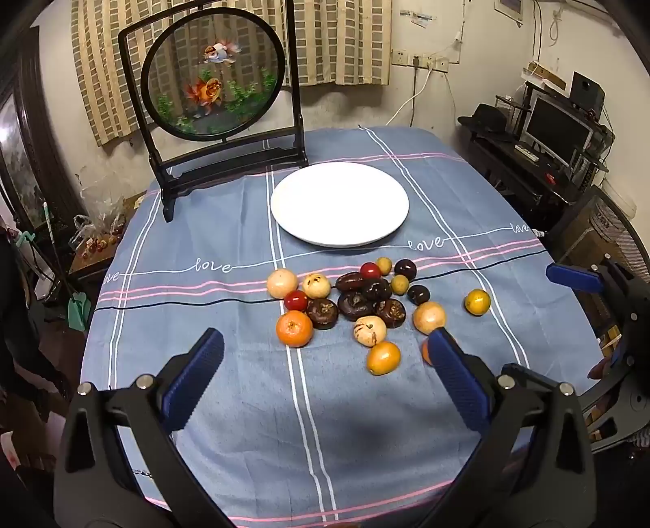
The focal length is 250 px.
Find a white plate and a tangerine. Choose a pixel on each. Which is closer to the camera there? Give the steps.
White plate: at (339, 203), depth ≈ 48.3 cm
Tangerine: at (295, 329), depth ≈ 29.1 cm
Depths: 29.1 < 48.3
Closer to the camera: tangerine
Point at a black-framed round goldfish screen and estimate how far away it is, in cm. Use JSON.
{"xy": [213, 77], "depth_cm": 36.6}
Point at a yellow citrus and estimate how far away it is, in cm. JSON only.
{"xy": [477, 301], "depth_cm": 30.3}
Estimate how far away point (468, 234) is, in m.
0.414
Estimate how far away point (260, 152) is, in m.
0.532
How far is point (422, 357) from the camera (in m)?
0.286
